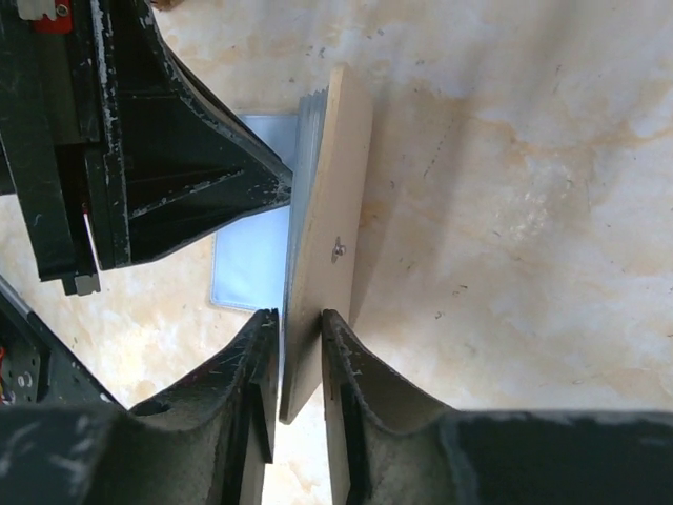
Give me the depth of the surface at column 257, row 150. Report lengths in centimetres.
It's roughly 16.6 centimetres from the lens.
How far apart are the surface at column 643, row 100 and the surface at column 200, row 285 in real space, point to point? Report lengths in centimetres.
roughly 21.8 centimetres
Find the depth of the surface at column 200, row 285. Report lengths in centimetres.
Maybe 26.0 centimetres.
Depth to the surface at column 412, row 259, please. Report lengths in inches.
Looks like 7.4 inches.
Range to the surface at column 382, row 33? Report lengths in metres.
Close to 0.183 metres.
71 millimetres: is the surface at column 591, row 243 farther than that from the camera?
Yes.
